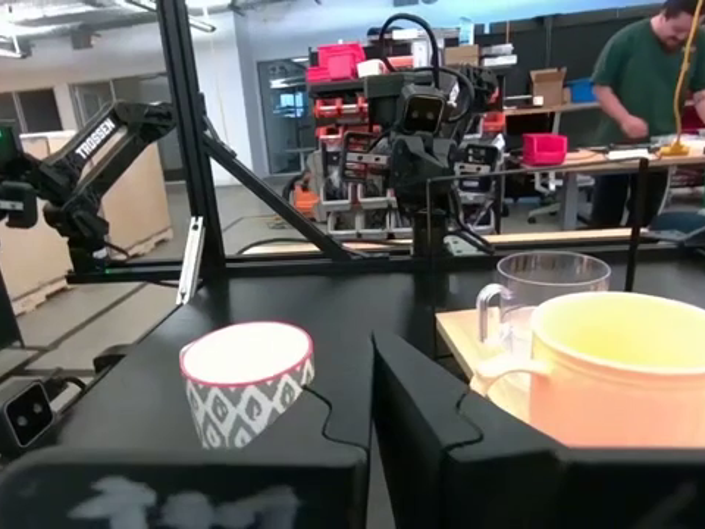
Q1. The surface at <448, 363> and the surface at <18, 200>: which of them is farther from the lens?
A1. surface at <18, 200>

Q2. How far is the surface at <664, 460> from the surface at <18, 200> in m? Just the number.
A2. 0.718

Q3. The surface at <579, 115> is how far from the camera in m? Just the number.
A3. 3.648

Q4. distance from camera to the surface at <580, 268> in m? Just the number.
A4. 0.347

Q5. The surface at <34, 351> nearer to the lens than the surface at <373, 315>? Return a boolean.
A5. False

